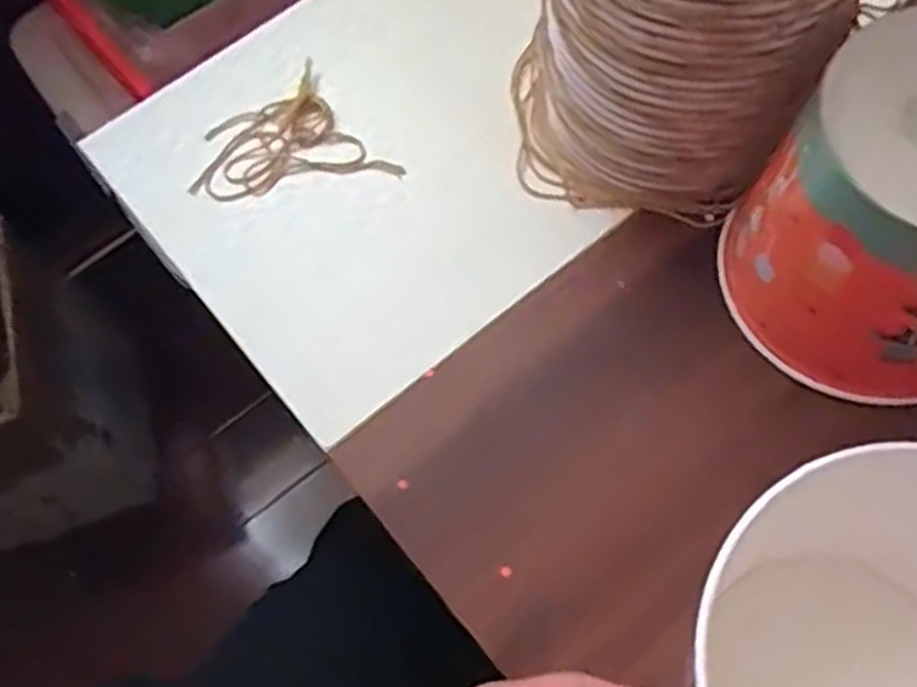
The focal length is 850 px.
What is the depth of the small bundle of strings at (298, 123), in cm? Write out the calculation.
Edge pixels: (198, 174), (406, 174)
True size ≈ 13.6 cm
Size in pixels = 406 - 198 = 208 px
Distance from the camera = focal length · true size / size in pixels = 850 · 13.6 / 208 = 55.6 cm
